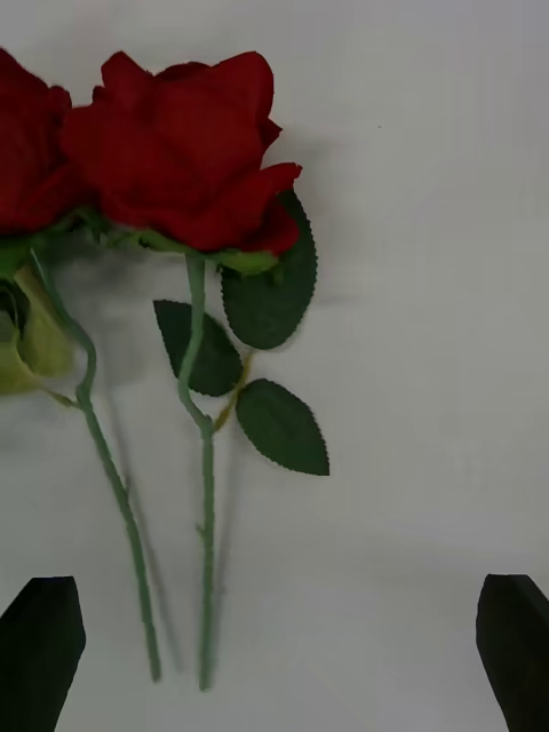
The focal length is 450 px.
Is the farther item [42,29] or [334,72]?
[42,29]

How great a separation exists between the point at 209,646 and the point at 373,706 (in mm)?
96

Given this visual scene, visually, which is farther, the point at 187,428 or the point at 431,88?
the point at 187,428

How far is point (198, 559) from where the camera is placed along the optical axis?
252mm

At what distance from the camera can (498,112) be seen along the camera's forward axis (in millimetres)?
183

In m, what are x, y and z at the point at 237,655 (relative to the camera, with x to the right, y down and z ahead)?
(-0.018, 0.167, 0.258)

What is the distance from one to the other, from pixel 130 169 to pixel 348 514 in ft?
0.600

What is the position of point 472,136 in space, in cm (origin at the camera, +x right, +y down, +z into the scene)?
(8.6, -9.7, 18.7)

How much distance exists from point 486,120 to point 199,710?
1.147ft

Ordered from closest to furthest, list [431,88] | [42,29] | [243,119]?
1. [243,119]
2. [431,88]
3. [42,29]

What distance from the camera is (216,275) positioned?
22.1 cm

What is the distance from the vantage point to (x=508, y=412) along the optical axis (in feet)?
0.665

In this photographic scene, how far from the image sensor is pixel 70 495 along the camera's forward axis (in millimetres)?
264

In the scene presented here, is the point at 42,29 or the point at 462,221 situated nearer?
the point at 462,221

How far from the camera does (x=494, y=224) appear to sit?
191 millimetres

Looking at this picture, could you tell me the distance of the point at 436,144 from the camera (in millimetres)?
190

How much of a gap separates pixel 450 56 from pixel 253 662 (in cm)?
31.8

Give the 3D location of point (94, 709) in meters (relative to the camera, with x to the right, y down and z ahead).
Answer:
(-0.113, 0.223, 0.290)

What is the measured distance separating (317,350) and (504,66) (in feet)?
0.458

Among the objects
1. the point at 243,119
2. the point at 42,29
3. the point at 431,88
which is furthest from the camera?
the point at 42,29

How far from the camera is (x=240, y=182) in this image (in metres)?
0.161

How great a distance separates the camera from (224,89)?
152mm

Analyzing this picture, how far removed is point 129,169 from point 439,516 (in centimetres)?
20.2
